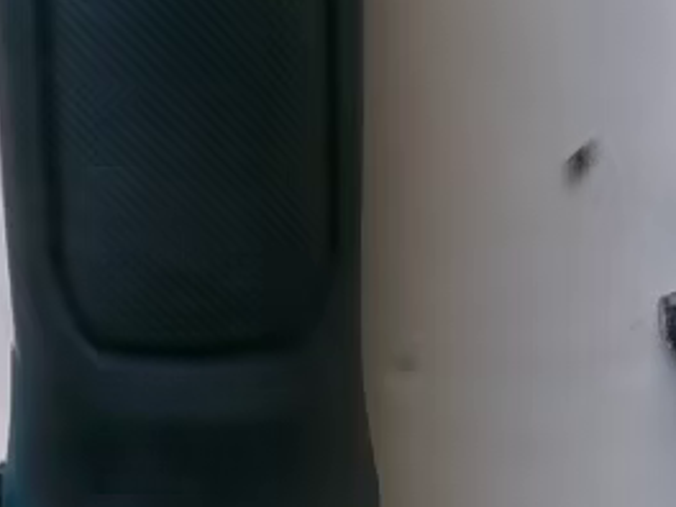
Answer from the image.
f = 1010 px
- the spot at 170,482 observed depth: 87 millimetres
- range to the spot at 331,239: 86 millimetres
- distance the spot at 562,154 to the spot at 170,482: 52 millimetres
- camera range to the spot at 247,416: 85 millimetres
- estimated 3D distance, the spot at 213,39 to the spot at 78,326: 26 millimetres
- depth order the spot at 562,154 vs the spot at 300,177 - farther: the spot at 562,154
